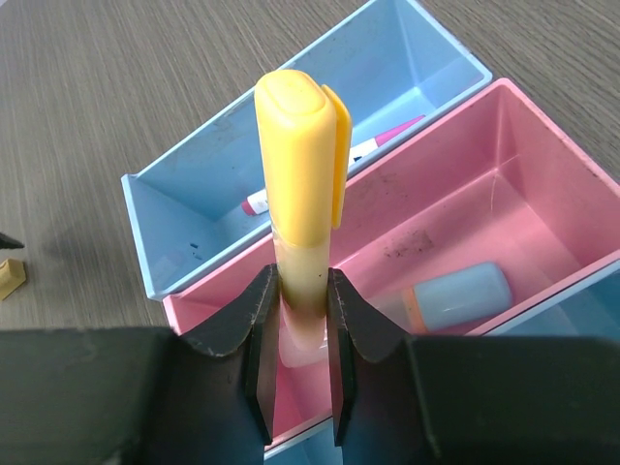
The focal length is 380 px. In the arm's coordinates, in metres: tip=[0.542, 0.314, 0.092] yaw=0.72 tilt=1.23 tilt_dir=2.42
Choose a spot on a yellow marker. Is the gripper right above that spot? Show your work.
Yellow marker: pixel (304, 120)
Spot straight below the gripper: (347, 302)
Error right in the image ≈ 0.029 m (measured parallel to the ground, though from here the point appears left of the landing spot)
Error up in the image ≈ 0.015 m
Image right, in the arm's axes = (cos(yaw), sin(yaw)) = (cos(0.72), sin(0.72)) = (0.752, 0.659)
Image up, in the arm's axes = (-sin(yaw), cos(yaw)) = (-0.659, 0.752)
Move = error right × image right + error up × image up = 0.029 × (0.752, 0.659) + 0.015 × (-0.659, 0.752) = (0.012, 0.030) m
New position = tip + move = (0.542, 0.314) + (0.012, 0.030) = (0.554, 0.344) m
Distance to move = √(0.012² + 0.030²) = 0.032 m
Lined up (within 0.02 m)? 0.032 ≥ 0.02, so no
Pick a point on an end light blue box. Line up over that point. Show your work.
End light blue box: pixel (397, 68)
Spot straight below the gripper: (347, 302)
Error right in the image ≈ 0.040 m
Error up in the image ≈ 0.122 m
Image right, in the arm's axes = (cos(yaw), sin(yaw)) = (cos(0.72), sin(0.72)) = (0.752, 0.659)
Image up, in the arm's axes = (-sin(yaw), cos(yaw)) = (-0.659, 0.752)
Move = error right × image right + error up × image up = 0.040 × (0.752, 0.659) + 0.122 × (-0.659, 0.752) = (-0.050, 0.118) m
New position = tip + move = (0.542, 0.314) + (-0.050, 0.118) = (0.492, 0.432) m
Distance to move = √((-0.050)² + 0.118²) = 0.128 m
Already lined up (within 0.02 m)? 0.128 ≥ 0.02, so no
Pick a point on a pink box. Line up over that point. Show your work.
Pink box: pixel (491, 184)
Spot straight below the gripper: (347, 302)
Error right in the image ≈ 0.080 m
Error up in the image ≈ 0.056 m
Image right, in the arm's axes = (cos(yaw), sin(yaw)) = (cos(0.72), sin(0.72)) = (0.752, 0.659)
Image up, in the arm's axes = (-sin(yaw), cos(yaw)) = (-0.659, 0.752)
Move = error right × image right + error up × image up = 0.080 × (0.752, 0.659) + 0.056 × (-0.659, 0.752) = (0.023, 0.095) m
New position = tip + move = (0.542, 0.314) + (0.023, 0.095) = (0.565, 0.409) m
Distance to move = √(0.023² + 0.095²) = 0.098 m
Already lined up (within 0.02 m)? 0.098 ≥ 0.02, so no
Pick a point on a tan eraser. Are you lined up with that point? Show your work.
Tan eraser: pixel (12, 268)
Spot straight below the gripper: (347, 302)
Error right in the image ≈ -0.290 m
Error up in the image ≈ 0.041 m
Image right, in the arm's axes = (cos(yaw), sin(yaw)) = (cos(0.72), sin(0.72)) = (0.752, 0.659)
Image up, in the arm's axes = (-sin(yaw), cos(yaw)) = (-0.659, 0.752)
Move = error right × image right + error up × image up = -0.290 × (0.752, 0.659) + 0.041 × (-0.659, 0.752) = (-0.245, -0.160) m
New position = tip + move = (0.542, 0.314) + (-0.245, -0.160) = (0.297, 0.154) m
Distance to move = √((-0.245)² + (-0.160)²) = 0.293 m
Lined up (within 0.02 m)? 0.293 ≥ 0.02, so no
